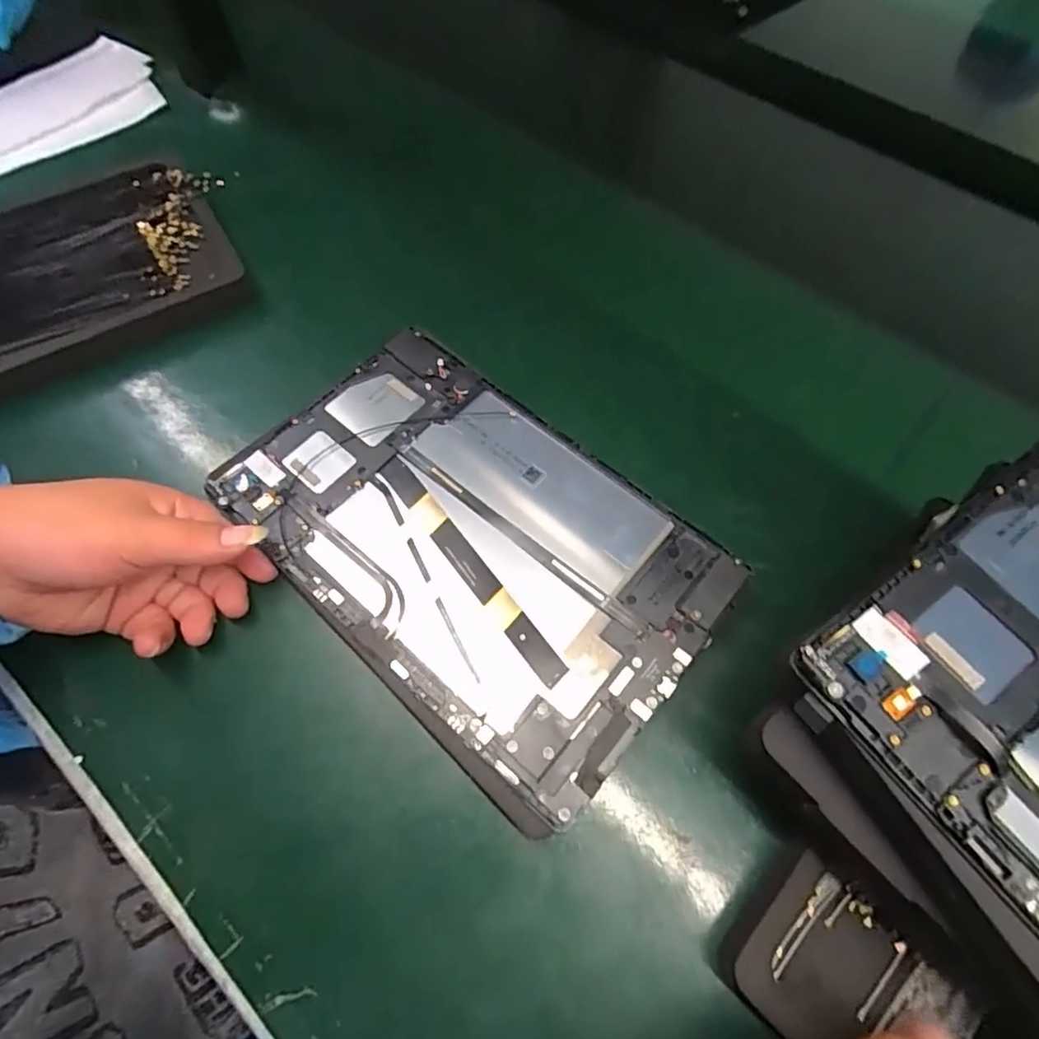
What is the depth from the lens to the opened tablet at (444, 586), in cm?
29.2
